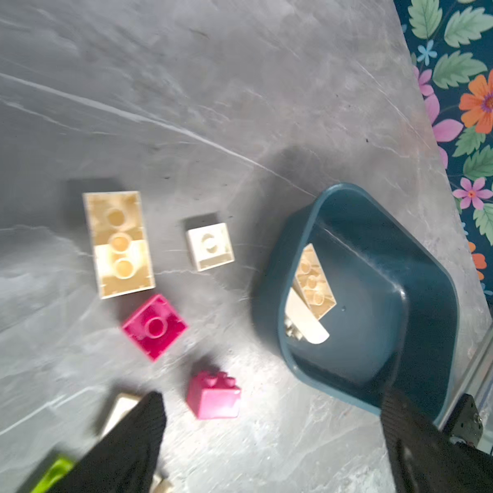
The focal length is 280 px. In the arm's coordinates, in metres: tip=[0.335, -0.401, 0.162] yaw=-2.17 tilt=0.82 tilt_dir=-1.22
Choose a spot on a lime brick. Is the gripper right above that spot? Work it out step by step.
Lime brick: at (54, 469)
Spot straight below the gripper: (174, 348)
Offset right in the image: about -0.068 m
Offset up in the image: about -0.061 m
Image right, in the arm's axes = (cos(yaw), sin(yaw)) = (cos(-2.17), sin(-2.17)) = (-0.564, -0.826)
Image up, in the arm's axes = (-sin(yaw), cos(yaw)) = (0.826, -0.564)
Move = offset right * image right + offset up * image up = -0.068 * (-0.564, -0.826) + (-0.061) * (0.826, -0.564) = (-0.012, 0.091) m
New position = tip + move = (0.335, -0.401) + (-0.012, 0.091) = (0.323, -0.310) m
Length of the move = sqrt((-0.012)^2 + 0.091^2) = 0.092 m
Lined up (within 0.02 m)? 0.092 >= 0.02, so no
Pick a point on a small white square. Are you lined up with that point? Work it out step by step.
Small white square: at (210, 247)
Spot straight below the gripper: (174, 348)
Offset right in the image: about 0.020 m
Offset up in the image: about 0.074 m
Image right, in the arm's axes = (cos(yaw), sin(yaw)) = (cos(-2.17), sin(-2.17)) = (-0.564, -0.826)
Image up, in the arm's axes = (-sin(yaw), cos(yaw)) = (0.826, -0.564)
Move = offset right * image right + offset up * image up = 0.020 * (-0.564, -0.826) + 0.074 * (0.826, -0.564) = (0.050, -0.058) m
New position = tip + move = (0.335, -0.401) + (0.050, -0.058) = (0.385, -0.459) m
Length of the move = sqrt(0.050^2 + (-0.058)^2) = 0.077 m
Lined up (within 0.02 m)? 0.077 >= 0.02, so no
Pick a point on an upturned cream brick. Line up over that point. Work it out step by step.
Upturned cream brick: at (118, 243)
Spot straight below the gripper: (174, 348)
Offset right in the image: about -0.045 m
Offset up in the image: about 0.069 m
Image right, in the arm's axes = (cos(yaw), sin(yaw)) = (cos(-2.17), sin(-2.17)) = (-0.564, -0.826)
Image up, in the arm's axes = (-sin(yaw), cos(yaw)) = (0.826, -0.564)
Move = offset right * image right + offset up * image up = -0.045 * (-0.564, -0.826) + 0.069 * (0.826, -0.564) = (0.082, -0.002) m
New position = tip + move = (0.335, -0.401) + (0.082, -0.002) = (0.417, -0.403) m
Length of the move = sqrt(0.082^2 + (-0.002)^2) = 0.082 m
Lined up already (within 0.02 m)? 0.082 >= 0.02, so no
